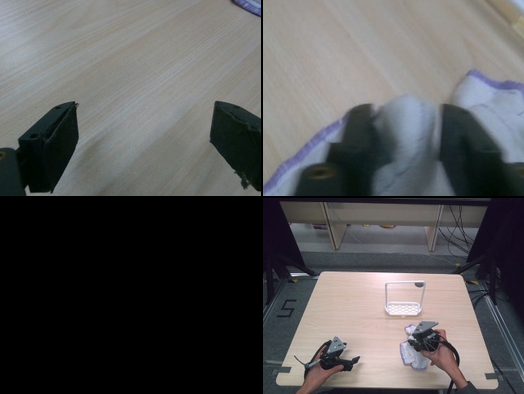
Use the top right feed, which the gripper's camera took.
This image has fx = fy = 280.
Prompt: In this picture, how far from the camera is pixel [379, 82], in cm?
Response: 18.8 centimeters

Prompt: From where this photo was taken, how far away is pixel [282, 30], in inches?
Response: 7.7 inches

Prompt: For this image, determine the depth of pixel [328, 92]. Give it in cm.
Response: 18.0 centimeters

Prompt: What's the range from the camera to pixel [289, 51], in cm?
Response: 18.9 centimeters

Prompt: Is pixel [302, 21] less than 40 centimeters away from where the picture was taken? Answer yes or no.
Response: yes

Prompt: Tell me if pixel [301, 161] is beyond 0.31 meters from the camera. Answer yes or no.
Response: no

